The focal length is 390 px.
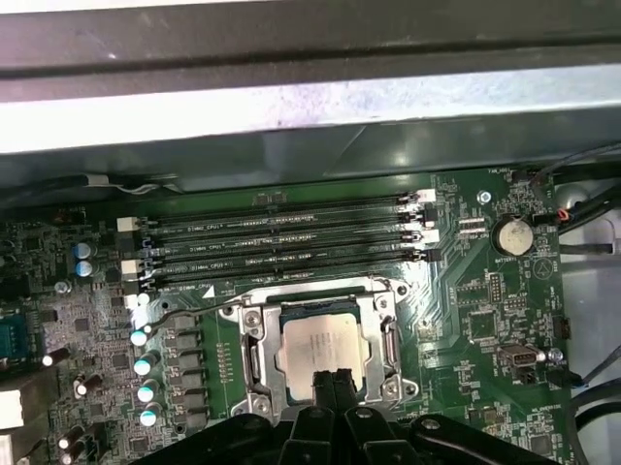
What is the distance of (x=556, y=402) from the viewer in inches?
8.79

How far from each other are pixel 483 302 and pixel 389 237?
68 mm

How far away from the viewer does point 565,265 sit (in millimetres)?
239

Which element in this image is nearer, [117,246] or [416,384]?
[117,246]

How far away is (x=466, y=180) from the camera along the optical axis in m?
0.216

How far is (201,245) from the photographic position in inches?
7.95

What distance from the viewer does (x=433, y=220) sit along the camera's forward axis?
0.197 m

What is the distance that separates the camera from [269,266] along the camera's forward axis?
0.674 ft

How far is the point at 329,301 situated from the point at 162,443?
11.7 centimetres

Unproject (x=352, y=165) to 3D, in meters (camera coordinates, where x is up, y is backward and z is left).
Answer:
(0.033, -0.177, -0.020)

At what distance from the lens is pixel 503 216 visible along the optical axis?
21.8 cm

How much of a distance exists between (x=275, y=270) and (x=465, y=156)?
0.110 m

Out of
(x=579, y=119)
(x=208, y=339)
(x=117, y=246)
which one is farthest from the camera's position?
(x=208, y=339)

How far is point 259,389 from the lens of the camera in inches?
8.05

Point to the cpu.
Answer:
(320,347)

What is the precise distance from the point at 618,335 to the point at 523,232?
0.104 meters

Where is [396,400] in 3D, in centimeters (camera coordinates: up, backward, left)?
(-8.9, -21.0, -4.8)

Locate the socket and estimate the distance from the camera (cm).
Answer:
(255,339), 20.4 cm

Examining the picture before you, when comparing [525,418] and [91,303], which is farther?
[525,418]
